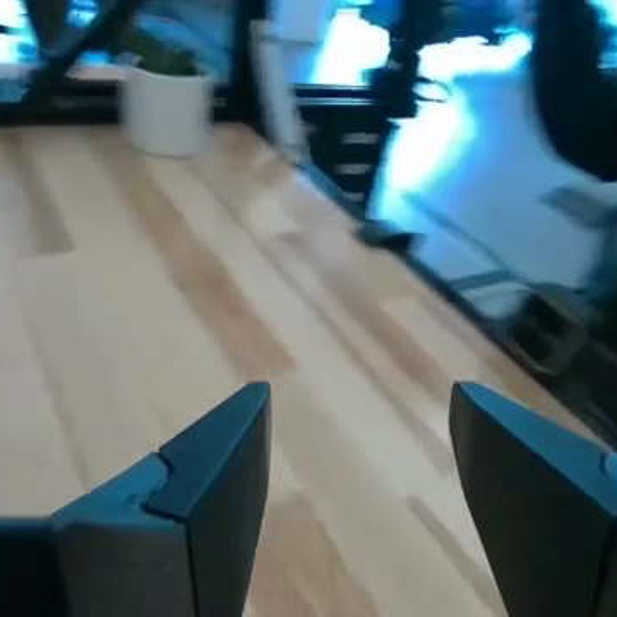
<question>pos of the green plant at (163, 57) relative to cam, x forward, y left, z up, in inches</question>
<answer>(20.1, 5.5, 9.4)</answer>
